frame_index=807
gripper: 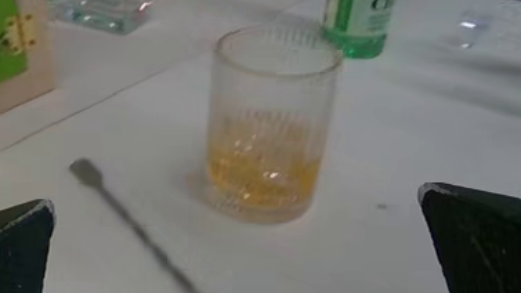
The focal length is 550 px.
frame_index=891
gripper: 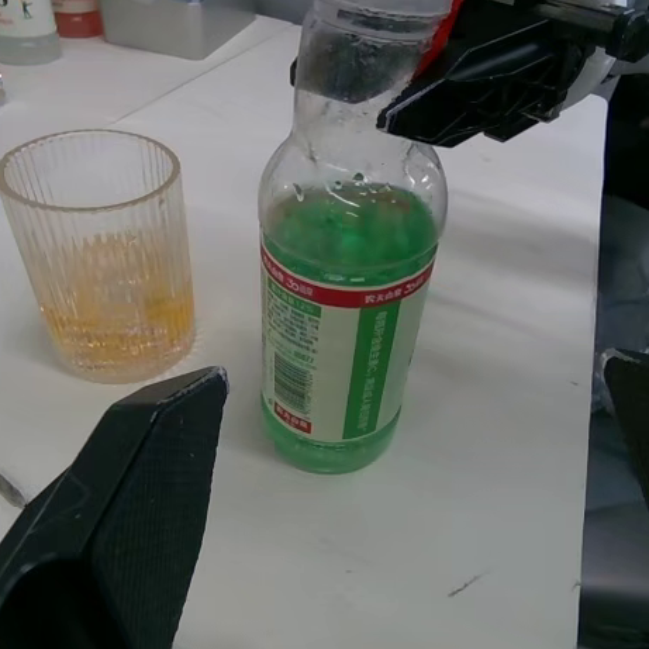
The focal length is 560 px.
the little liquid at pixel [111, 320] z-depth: 241 mm
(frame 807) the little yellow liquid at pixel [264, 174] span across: 65 mm
